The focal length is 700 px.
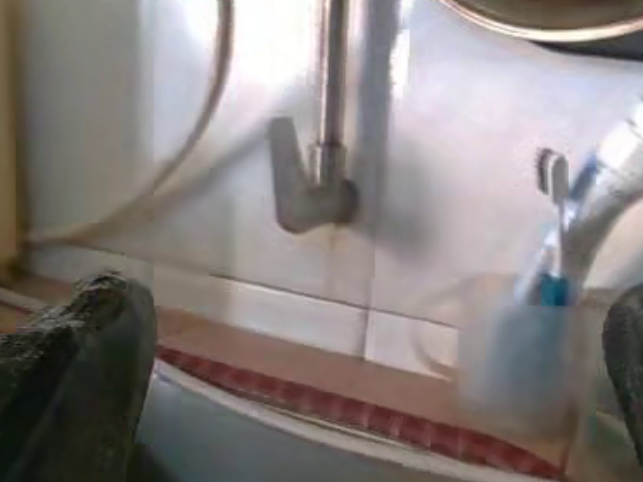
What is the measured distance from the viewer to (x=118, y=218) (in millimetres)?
558

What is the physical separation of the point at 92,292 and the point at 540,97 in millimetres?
365

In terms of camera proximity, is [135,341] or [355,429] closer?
[135,341]

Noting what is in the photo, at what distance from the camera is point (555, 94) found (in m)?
0.402

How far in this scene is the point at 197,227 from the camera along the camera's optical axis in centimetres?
52.8

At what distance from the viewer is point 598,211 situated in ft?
1.076

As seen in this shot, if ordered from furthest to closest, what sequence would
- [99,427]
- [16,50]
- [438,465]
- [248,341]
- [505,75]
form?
[16,50] → [248,341] → [505,75] → [438,465] → [99,427]

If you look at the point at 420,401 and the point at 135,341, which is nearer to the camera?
the point at 135,341

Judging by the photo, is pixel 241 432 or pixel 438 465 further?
pixel 241 432

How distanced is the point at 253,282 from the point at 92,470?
442mm

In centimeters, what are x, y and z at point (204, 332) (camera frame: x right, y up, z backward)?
(-8.7, -6.8, -51.3)

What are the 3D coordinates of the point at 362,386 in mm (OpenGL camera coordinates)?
(26, -94, -444)

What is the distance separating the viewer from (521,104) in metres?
0.411

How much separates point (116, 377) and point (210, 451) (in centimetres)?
38.3

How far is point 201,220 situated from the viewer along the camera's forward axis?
1.723 feet

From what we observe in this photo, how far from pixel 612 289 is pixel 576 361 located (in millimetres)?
87

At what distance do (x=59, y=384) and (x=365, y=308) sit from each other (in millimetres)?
417

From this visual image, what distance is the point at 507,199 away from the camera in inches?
16.67

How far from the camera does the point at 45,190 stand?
1.927 feet

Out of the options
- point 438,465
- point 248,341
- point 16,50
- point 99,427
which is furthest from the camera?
point 16,50

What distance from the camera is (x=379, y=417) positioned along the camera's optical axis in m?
0.404

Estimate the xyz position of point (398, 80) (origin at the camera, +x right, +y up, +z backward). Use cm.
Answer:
(4.8, 10.1, -44.2)

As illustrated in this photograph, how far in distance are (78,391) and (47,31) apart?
55.8 centimetres
